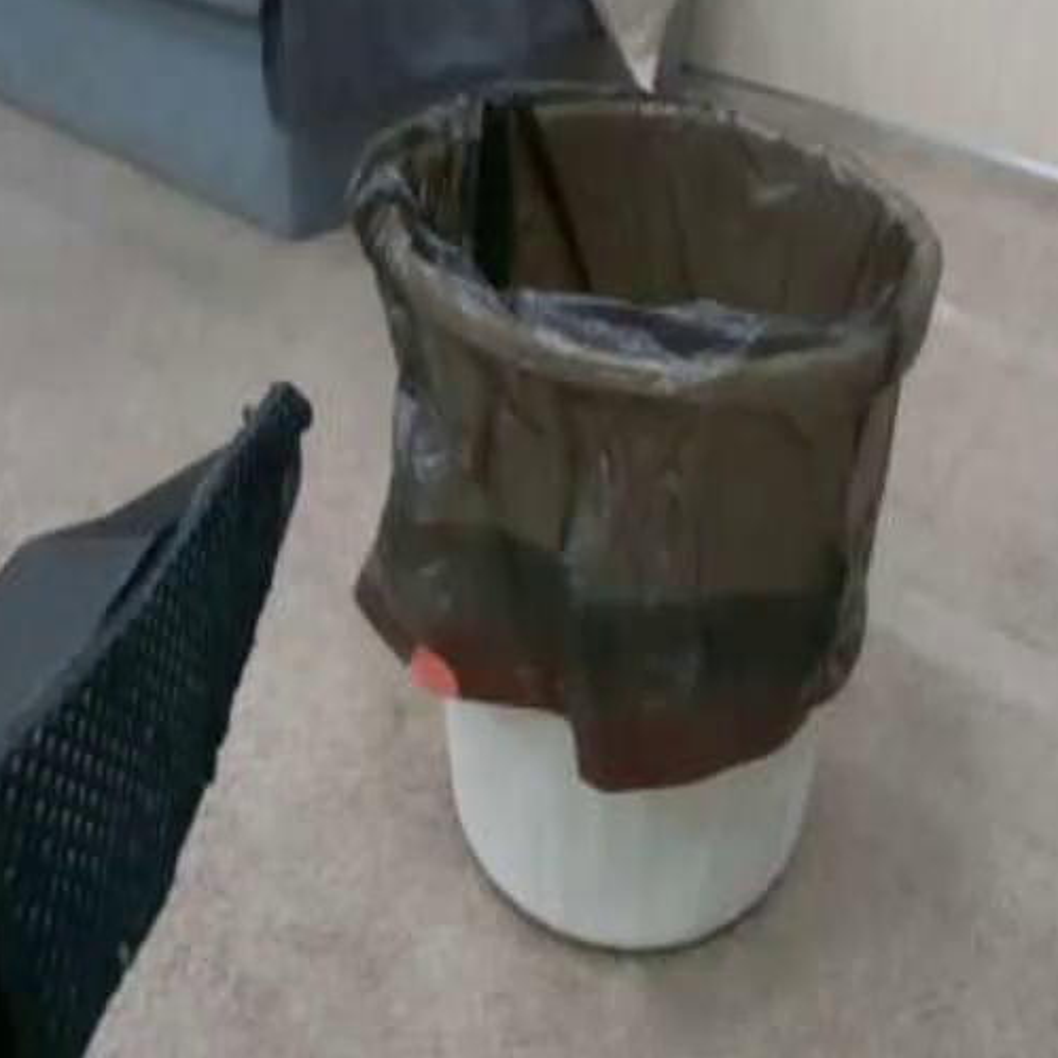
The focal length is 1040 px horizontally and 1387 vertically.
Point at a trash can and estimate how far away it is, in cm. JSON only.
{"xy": [641, 507], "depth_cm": 36.9}
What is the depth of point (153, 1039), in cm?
43.2
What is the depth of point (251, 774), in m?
0.542
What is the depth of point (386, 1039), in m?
0.442
